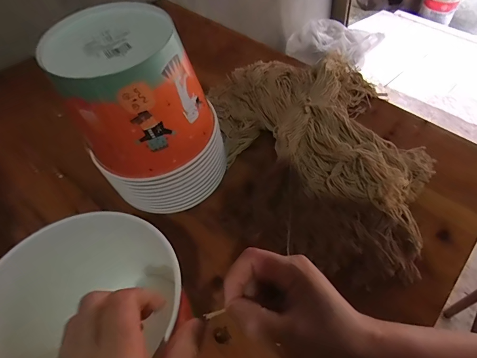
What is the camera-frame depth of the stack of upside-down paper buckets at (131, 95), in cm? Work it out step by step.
Edges: (87, 7), (198, 204)
Actual size parallel to the image plane ≈ 27.5 cm
Size in pixels = √((198 - 87)² + (204 - 7)²) = 226 px
Focal length ≈ 320 px
Depth = focal length × actual size / size in pixels = 320 × 27.5 / 226 = 38.9 cm
